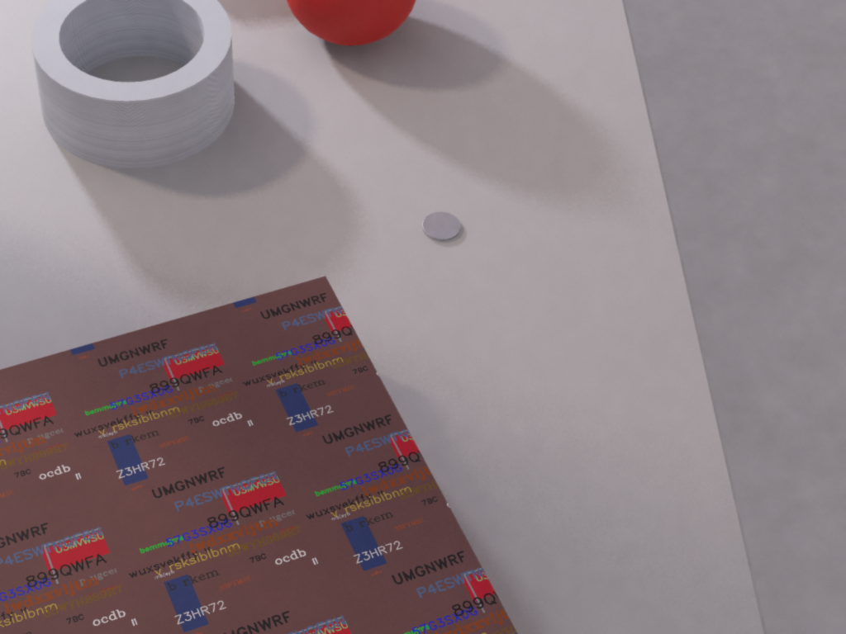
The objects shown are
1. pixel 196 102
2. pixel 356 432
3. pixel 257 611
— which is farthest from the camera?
pixel 196 102

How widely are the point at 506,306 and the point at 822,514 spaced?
103.0 cm

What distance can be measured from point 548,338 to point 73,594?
0.282 metres

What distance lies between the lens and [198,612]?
2.346ft

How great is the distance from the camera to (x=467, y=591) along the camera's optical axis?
727 millimetres

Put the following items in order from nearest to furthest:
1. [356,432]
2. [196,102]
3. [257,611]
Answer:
[257,611] < [356,432] < [196,102]

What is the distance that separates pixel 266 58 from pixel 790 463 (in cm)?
103.0

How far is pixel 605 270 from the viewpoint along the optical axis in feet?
3.021

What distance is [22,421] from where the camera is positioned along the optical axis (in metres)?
0.773

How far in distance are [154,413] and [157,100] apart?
209 millimetres

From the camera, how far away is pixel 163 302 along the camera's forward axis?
0.893m

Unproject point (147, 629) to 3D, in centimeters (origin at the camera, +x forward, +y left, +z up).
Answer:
(70.9, 10.8, -12.3)

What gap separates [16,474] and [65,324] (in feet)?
0.459

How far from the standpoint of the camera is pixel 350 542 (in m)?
0.740

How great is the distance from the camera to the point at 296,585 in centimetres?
72.5

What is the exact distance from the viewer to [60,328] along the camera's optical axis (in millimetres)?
879

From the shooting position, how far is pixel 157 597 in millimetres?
719

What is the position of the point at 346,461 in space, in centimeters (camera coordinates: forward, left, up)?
(76.7, 3.2, -6.1)

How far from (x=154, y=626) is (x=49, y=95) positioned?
0.342 m

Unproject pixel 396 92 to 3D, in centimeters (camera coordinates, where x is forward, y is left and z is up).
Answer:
(100.3, 1.4, 12.5)

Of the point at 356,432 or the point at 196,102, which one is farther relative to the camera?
the point at 196,102
